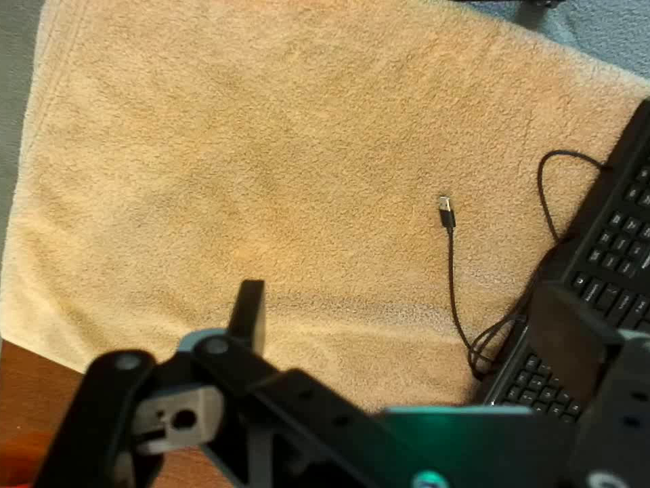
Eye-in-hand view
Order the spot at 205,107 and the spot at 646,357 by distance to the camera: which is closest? For the spot at 205,107 versus the spot at 646,357, closer to the camera is the spot at 646,357.
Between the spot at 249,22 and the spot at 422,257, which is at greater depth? Seen from the camera, of the spot at 249,22 and the spot at 422,257 the further one is the spot at 422,257.
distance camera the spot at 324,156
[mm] In camera coordinates, the spot at 324,156 has a depth of 463 mm.
